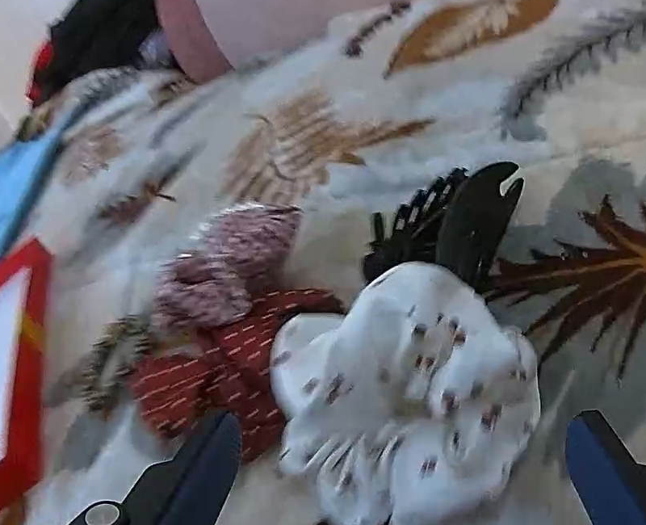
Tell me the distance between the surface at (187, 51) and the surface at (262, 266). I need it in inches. ~20.7 inches
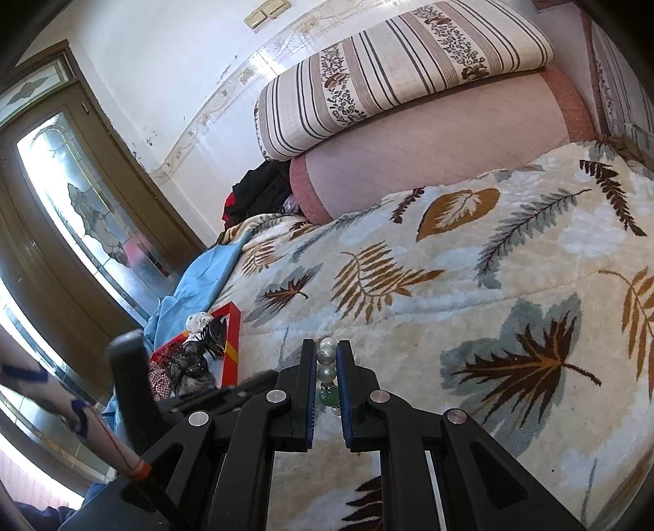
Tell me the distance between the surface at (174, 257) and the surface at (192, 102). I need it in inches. ~31.9 inches
